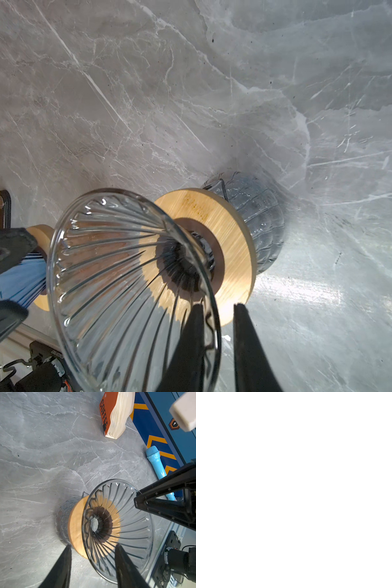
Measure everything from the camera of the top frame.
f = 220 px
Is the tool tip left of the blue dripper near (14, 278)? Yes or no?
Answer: No.
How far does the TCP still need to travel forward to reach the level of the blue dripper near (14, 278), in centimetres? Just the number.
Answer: 10.3
